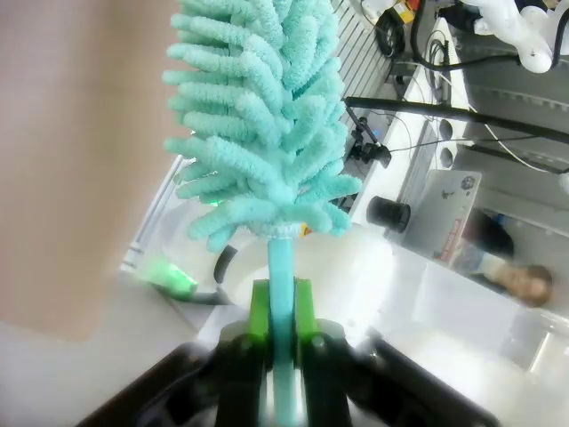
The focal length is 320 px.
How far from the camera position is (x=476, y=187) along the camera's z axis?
0.946m

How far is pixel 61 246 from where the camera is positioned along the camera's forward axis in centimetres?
34.2

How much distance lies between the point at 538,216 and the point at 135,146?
9.248 ft

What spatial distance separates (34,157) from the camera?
284 millimetres

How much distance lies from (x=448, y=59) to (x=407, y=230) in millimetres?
672

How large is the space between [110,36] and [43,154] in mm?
156

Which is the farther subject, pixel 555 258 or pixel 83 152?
pixel 555 258

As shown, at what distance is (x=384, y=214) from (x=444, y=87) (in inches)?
23.19

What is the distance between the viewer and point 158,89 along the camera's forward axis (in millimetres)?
372

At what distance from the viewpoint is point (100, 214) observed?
14.61 inches

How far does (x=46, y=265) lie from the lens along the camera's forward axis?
33.1cm

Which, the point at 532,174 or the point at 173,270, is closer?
the point at 173,270

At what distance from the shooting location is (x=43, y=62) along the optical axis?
0.252 meters

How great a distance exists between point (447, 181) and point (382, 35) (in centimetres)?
56.1

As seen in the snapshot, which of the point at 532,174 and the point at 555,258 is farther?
the point at 532,174

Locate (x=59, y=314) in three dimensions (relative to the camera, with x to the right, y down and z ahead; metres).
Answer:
(-0.300, 0.128, 0.358)

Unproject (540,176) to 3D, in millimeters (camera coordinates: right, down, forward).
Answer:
(2228, -374, 2075)

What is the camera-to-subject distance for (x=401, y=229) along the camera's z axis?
871 mm

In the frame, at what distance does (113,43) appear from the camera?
0.303 m

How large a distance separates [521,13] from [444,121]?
0.571 m

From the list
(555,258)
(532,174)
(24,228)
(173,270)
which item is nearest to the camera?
(24,228)

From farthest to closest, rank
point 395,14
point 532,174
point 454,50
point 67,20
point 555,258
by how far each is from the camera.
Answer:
1. point 532,174
2. point 555,258
3. point 454,50
4. point 395,14
5. point 67,20

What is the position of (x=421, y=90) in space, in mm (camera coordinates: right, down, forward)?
(474, -430, 935)
